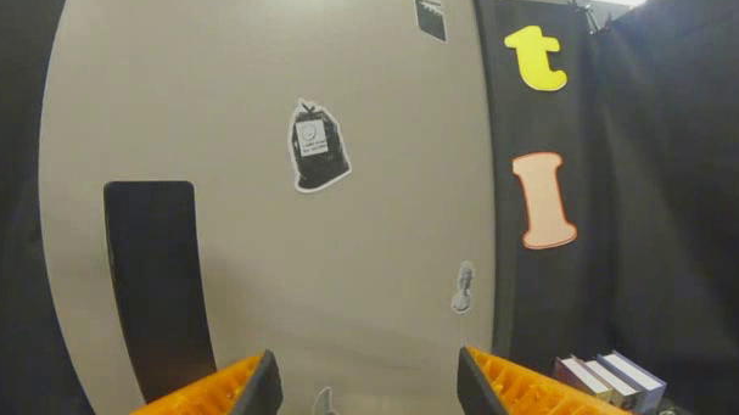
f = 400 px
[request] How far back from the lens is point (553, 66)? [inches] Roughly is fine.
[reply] That's 35in.
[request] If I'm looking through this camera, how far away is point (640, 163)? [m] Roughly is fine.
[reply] Its depth is about 0.80m.
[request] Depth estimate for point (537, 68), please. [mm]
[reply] Roughly 901mm from the viewpoint.
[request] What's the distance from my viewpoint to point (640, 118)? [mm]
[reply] About 796mm.
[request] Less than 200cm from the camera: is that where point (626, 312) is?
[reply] yes
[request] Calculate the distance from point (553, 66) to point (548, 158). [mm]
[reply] Around 291mm.
